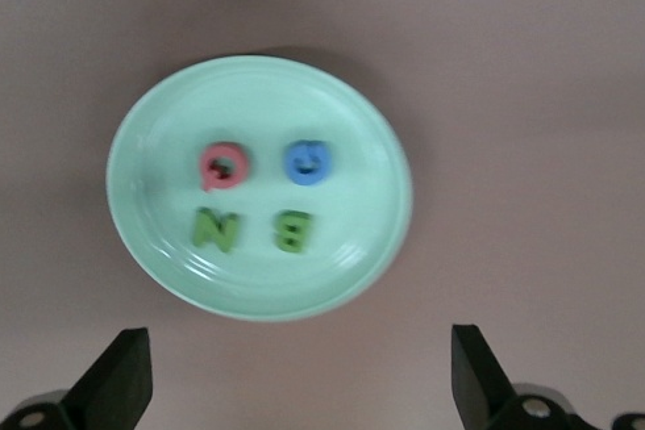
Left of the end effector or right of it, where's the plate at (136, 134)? Left, judging by the image.
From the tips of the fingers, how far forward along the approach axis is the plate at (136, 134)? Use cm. Approximately 16.9 cm.
